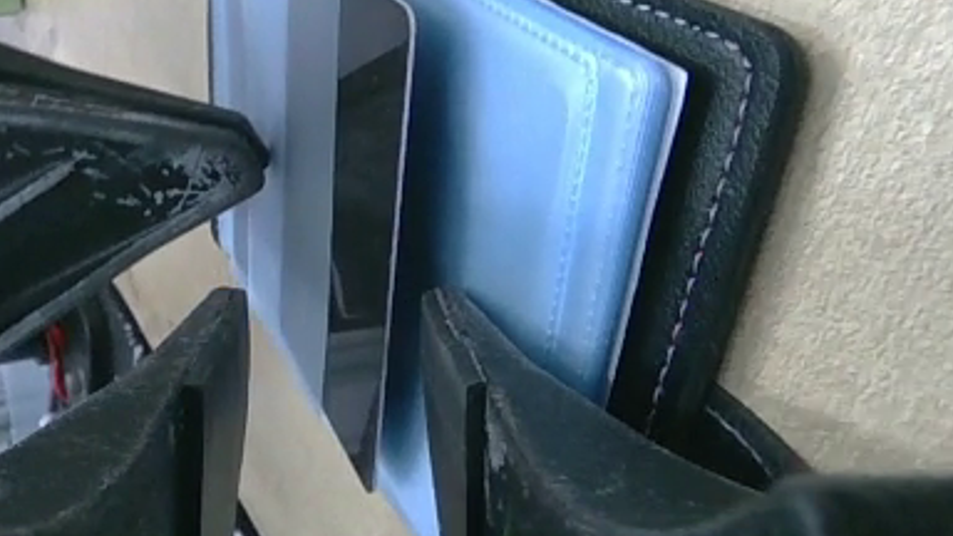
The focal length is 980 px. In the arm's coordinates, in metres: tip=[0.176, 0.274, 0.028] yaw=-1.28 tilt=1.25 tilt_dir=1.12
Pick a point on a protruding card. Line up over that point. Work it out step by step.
Protruding card: pixel (368, 169)
Going straight down, the gripper lands at: (386, 301)
Offset right in the image ≈ -0.004 m
Offset up in the image ≈ 0.020 m
Image right, in the arm's axes = (cos(yaw), sin(yaw)) = (cos(-1.28), sin(-1.28)) = (0.287, -0.958)
Image up, in the arm's axes = (-sin(yaw), cos(yaw)) = (0.958, 0.287)
Move = offset right × image right + offset up × image up = -0.004 × (0.287, -0.958) + 0.020 × (0.958, 0.287) = (0.018, 0.010) m
Goal = tip + move = (0.176, 0.274) + (0.018, 0.010) = (0.194, 0.284) m
Length of the move = √(0.018² + 0.010²) = 0.021 m
Lined up before moving (within 0.02 m)? 0.021 ≥ 0.02, so no
